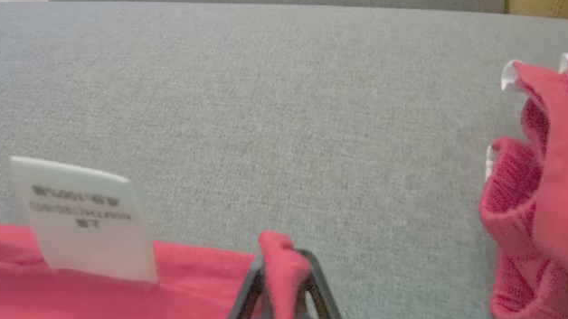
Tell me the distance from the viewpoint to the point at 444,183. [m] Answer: Approximately 0.208m.
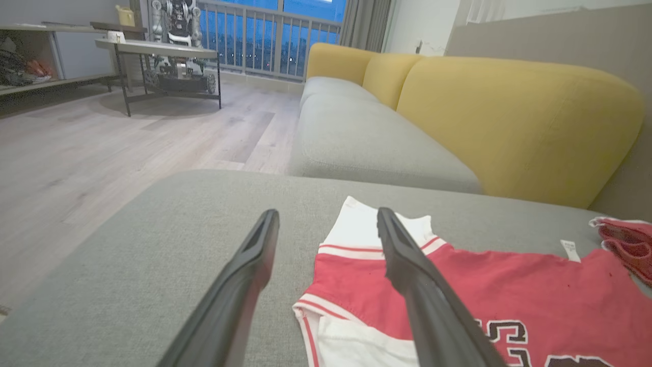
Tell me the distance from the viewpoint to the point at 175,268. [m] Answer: Approximately 0.256m.
